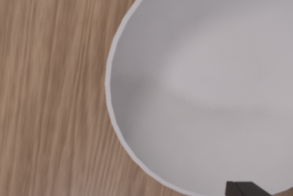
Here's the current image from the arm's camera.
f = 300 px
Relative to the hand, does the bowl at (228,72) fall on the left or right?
right
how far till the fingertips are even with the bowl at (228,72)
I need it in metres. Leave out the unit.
0.120
